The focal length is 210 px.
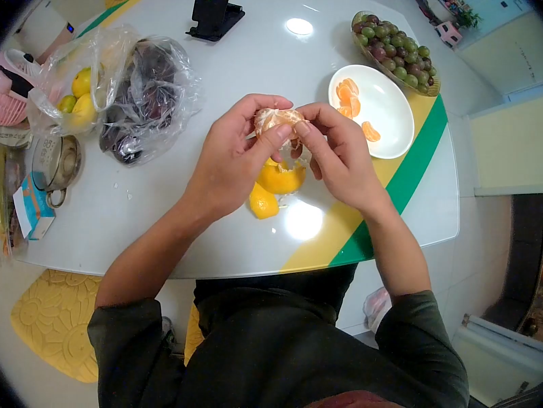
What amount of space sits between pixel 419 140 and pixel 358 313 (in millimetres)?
1121

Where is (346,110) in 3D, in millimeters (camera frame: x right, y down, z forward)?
(113, -143, 284)

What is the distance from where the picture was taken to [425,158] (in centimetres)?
34.1

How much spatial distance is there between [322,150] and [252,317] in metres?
0.313

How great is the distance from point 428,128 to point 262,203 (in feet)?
1.303

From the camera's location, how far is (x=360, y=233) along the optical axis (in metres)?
0.320

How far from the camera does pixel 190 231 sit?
18.6cm

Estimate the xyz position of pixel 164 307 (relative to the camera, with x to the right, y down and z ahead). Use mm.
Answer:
(-587, 551, 931)

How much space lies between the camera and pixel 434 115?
350 millimetres

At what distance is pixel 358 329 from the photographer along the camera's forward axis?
1092mm

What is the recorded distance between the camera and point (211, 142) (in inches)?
7.07

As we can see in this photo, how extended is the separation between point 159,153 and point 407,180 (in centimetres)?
42.4

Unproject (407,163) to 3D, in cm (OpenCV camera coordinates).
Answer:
(25.7, -7.9, 33.6)

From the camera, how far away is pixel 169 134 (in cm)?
24.5

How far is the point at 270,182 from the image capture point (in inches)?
10.56

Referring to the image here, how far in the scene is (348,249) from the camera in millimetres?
316
